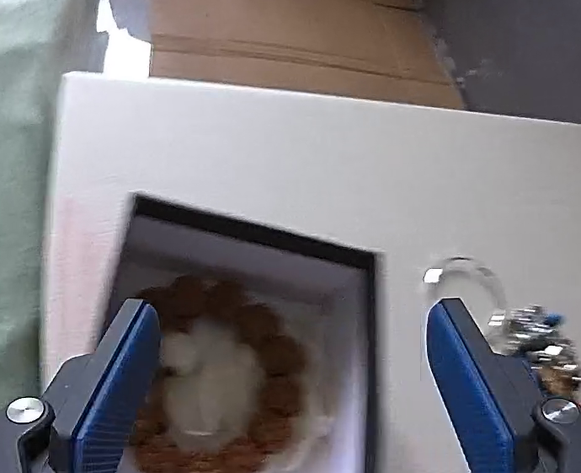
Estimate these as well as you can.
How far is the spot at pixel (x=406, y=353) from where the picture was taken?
It's 26.2 cm away.
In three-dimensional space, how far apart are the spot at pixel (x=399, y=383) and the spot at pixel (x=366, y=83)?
About 87.0 cm.
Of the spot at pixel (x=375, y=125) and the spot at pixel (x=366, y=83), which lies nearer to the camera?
I'd say the spot at pixel (x=375, y=125).
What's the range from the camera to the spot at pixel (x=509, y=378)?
Depth: 8.9 cm.
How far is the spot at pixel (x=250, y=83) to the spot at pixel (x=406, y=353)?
Approximately 76.3 cm.
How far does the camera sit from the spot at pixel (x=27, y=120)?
The depth is 25.8 cm.
